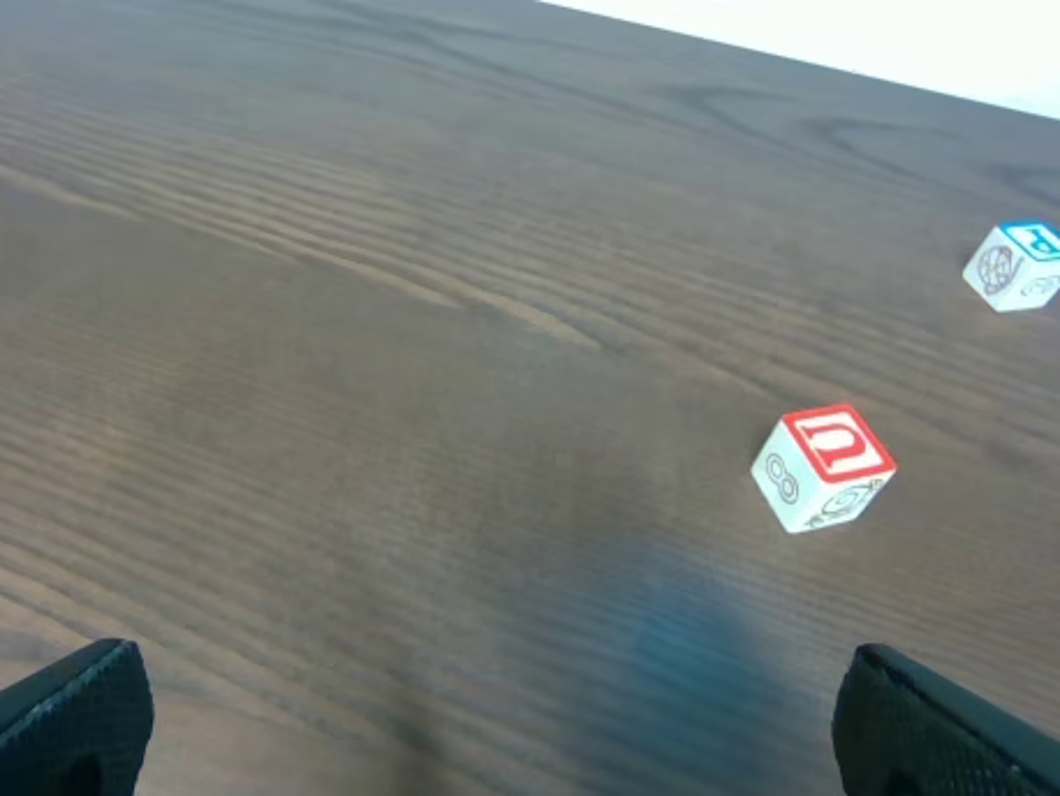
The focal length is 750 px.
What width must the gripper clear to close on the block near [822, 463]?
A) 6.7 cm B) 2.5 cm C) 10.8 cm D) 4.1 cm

D

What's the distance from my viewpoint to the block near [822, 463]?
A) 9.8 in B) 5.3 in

A

